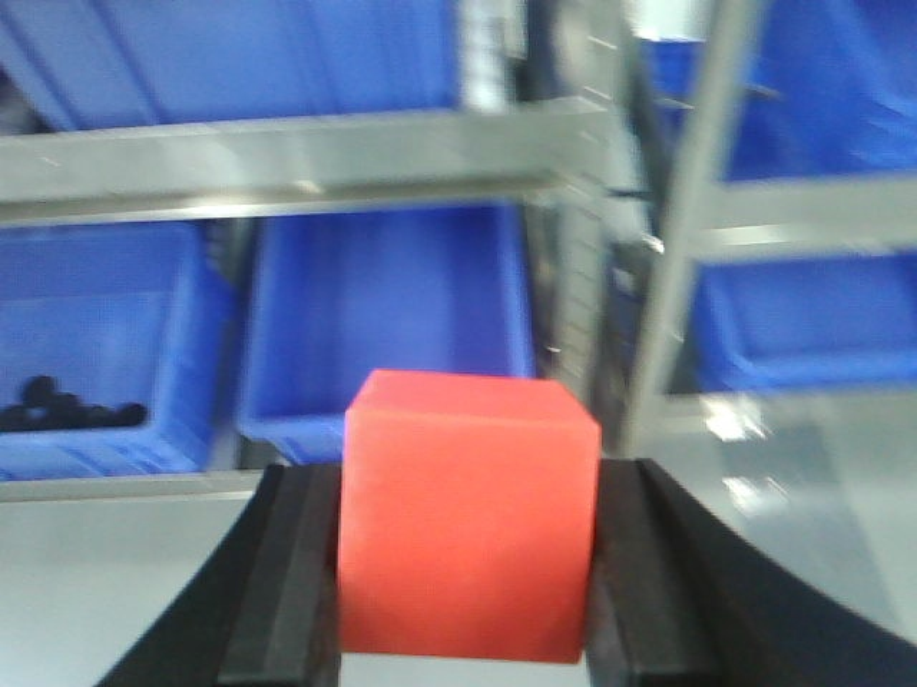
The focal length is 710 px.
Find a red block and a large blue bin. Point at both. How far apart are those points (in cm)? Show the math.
Red block: pixel (469, 497), depth ≈ 9.5 cm
Large blue bin: pixel (96, 63), depth ≈ 52.2 cm
Difference in the image plane ≈ 34.0 cm
Depth difference = 52.2 - 9.5 = 42.7 cm
Total distance = √(difference in the image plane² + depth difference²) = √(34.0² + 42.7²) = 54.6 cm
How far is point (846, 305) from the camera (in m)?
1.087
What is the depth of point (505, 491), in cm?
9.5
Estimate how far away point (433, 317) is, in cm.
102.6
